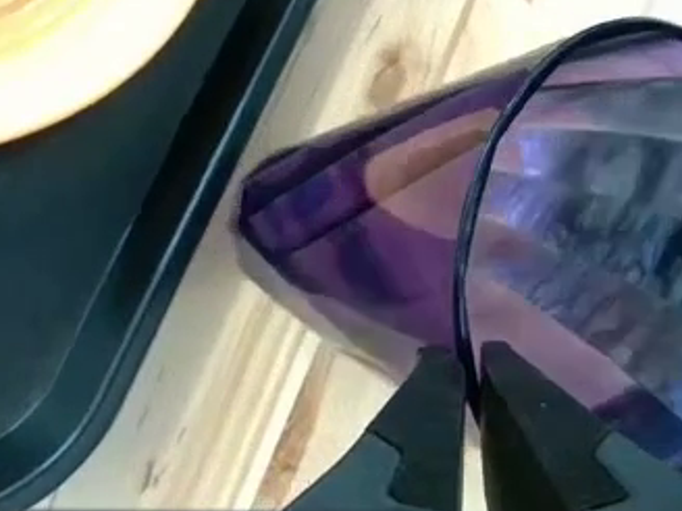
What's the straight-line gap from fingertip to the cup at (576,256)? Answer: The distance separating the cup at (576,256) from the fingertips is 6.0 centimeters.
